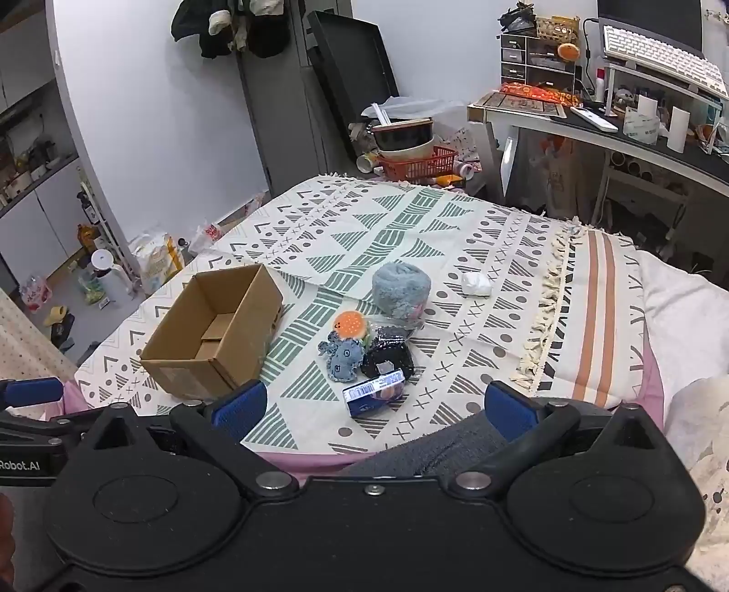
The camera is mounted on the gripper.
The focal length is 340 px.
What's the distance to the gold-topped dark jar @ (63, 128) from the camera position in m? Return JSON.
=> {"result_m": null}
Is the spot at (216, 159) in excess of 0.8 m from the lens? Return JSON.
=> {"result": true}
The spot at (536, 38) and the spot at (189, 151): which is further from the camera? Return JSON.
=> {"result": "spot at (189, 151)"}
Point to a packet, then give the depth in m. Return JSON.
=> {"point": [373, 391], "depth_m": 0.37}
